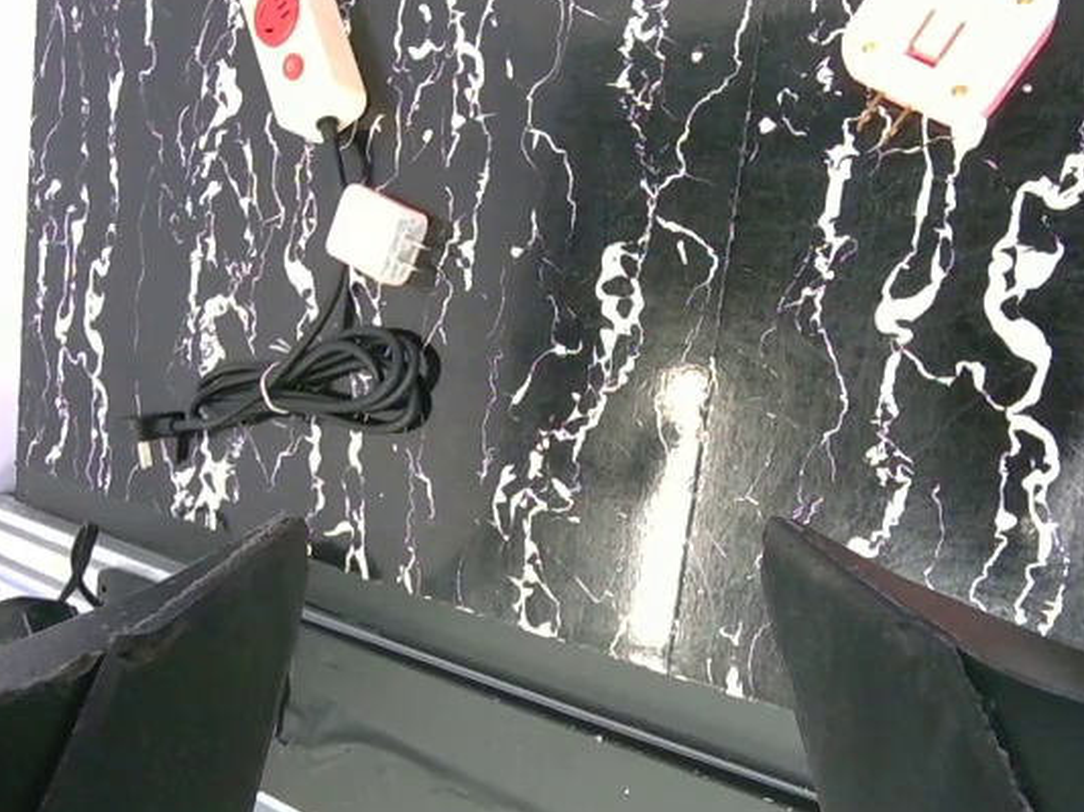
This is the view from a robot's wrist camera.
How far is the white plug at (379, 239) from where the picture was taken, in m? 0.427 m
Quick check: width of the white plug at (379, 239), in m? 0.051 m
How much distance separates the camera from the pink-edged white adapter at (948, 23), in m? 0.299 m
